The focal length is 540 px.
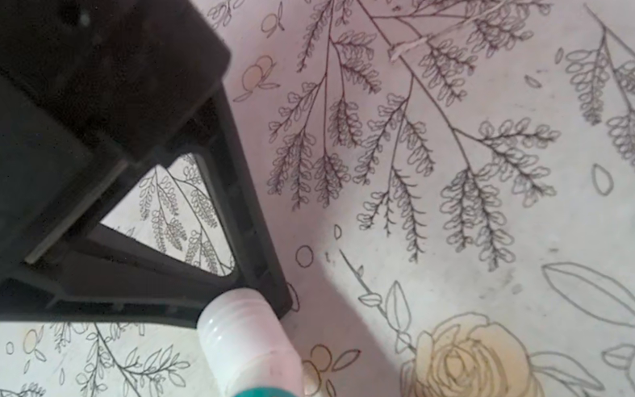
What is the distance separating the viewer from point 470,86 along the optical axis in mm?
148

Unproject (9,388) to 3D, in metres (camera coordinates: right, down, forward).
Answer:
(-0.123, 0.071, 0.199)

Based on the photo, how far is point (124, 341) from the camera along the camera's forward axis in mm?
177

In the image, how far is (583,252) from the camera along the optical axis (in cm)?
12.2

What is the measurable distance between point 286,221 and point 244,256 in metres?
0.032

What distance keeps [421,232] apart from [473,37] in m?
0.052

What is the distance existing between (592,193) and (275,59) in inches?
4.13

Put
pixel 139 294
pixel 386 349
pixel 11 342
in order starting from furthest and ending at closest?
1. pixel 11 342
2. pixel 386 349
3. pixel 139 294

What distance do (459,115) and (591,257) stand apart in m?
0.046

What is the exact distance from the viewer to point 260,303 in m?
0.125

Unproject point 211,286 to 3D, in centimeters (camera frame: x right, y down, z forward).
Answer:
(-2.6, 2.0, 12.8)

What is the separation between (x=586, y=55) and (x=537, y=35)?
0.013 metres

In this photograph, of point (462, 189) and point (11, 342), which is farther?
point (11, 342)

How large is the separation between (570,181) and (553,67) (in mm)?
28

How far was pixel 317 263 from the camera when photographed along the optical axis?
0.151 meters

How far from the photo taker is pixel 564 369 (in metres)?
0.115

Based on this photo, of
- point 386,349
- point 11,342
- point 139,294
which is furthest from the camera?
point 11,342

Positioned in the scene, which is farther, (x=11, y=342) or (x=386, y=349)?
(x=11, y=342)

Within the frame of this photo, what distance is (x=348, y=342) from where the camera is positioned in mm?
139

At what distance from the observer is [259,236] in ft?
0.427

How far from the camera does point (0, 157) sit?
67 millimetres

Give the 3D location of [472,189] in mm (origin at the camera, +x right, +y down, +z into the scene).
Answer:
(37, -2, 138)

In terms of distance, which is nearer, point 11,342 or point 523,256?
point 523,256
